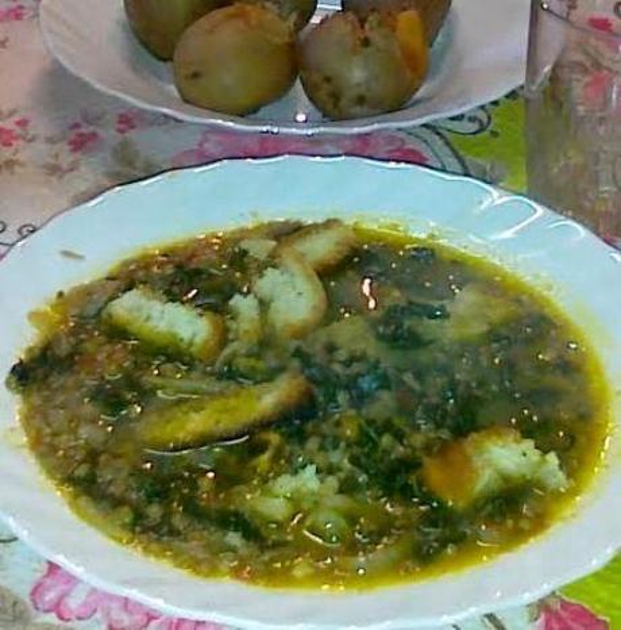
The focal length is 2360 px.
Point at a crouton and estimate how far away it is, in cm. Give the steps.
Location: (223, 414)
Endpoints: (138, 438), (311, 388)
Apparent size = sqrt((311 - 138)^2 + (438 - 388)^2) = 180 px
True size ≈ 6.0 cm
Distance = focal length * true size / apparent size = 2360 * 6.0 / 180 = 78.7 cm
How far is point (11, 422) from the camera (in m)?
0.79
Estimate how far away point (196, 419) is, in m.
0.79
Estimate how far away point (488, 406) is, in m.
0.80
